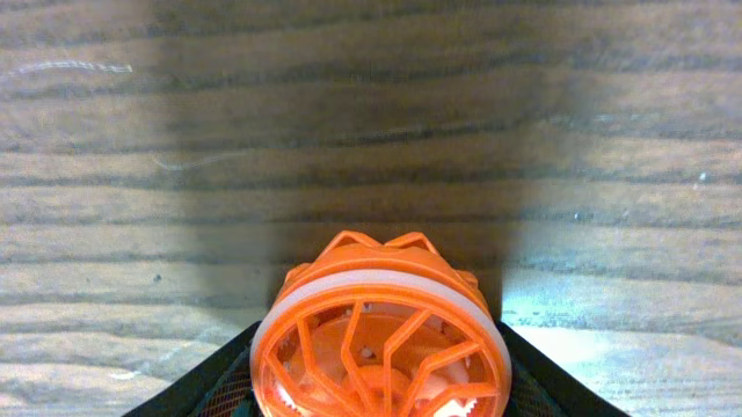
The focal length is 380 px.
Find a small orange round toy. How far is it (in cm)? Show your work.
Pixel: (379, 345)
Edge pixels: (261, 324), (493, 324)
Size in pixels = 493 − 261 = 232 px
Real size ≈ 4.4 cm
Depth = focal length × real size ÷ size in pixels = 380 × 4.4 ÷ 232 = 7.2 cm
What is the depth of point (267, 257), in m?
0.091
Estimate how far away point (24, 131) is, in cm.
8.3
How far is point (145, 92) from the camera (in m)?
0.078
